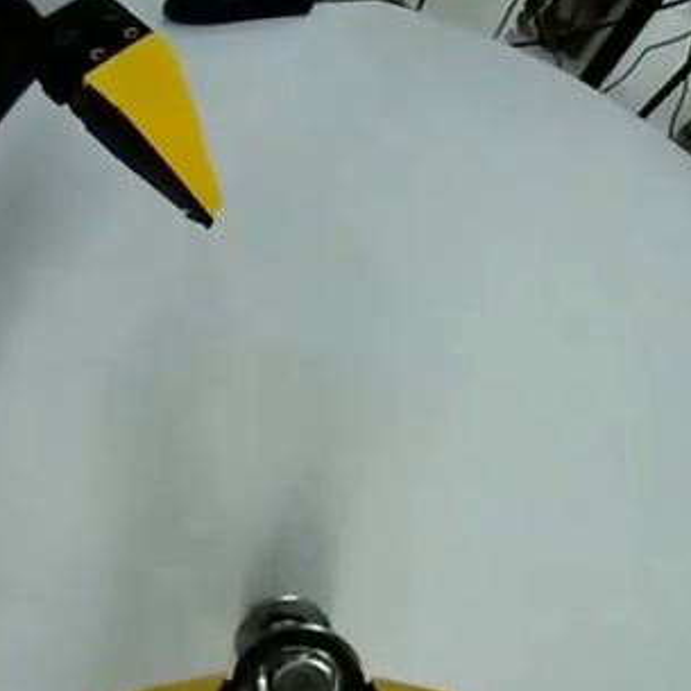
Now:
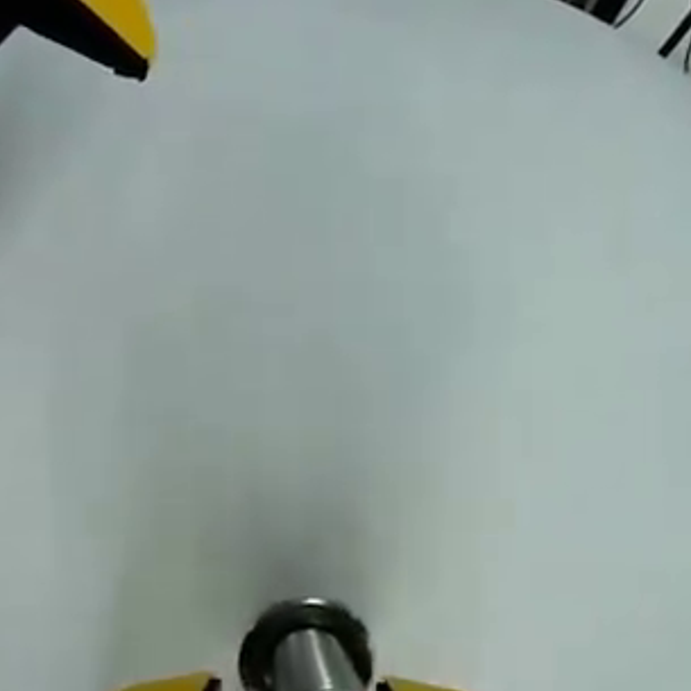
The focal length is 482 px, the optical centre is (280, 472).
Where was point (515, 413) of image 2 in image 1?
[462, 457]
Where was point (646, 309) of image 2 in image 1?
[590, 369]
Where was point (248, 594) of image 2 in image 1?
[238, 595]
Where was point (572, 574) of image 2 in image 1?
[503, 587]
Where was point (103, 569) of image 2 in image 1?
[128, 566]
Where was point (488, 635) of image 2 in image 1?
[431, 631]
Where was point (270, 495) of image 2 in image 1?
[265, 513]
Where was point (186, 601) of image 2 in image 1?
[195, 593]
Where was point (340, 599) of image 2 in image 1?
[314, 598]
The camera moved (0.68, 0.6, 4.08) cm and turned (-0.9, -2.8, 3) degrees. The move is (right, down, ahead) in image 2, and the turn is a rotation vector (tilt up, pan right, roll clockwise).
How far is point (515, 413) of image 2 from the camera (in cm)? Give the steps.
Same point in image 1: (462, 457)
Lens distortion: too large to triangulate
Depth ≈ 14.4 cm
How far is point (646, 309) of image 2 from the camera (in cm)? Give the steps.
Same point in image 1: (590, 369)
Lens distortion: too large to triangulate
Depth ≈ 15.0 cm
